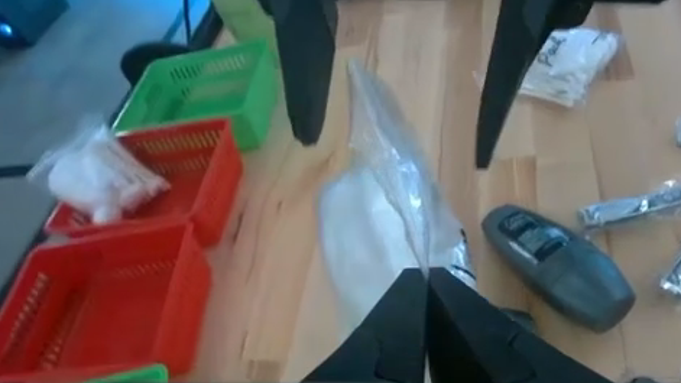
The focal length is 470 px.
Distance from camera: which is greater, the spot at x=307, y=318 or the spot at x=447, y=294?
spot at x=307, y=318
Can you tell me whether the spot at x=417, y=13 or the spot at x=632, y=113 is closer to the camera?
spot at x=632, y=113
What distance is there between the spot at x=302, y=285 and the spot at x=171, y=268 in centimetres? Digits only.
12.3
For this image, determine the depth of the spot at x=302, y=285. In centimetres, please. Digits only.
36.8
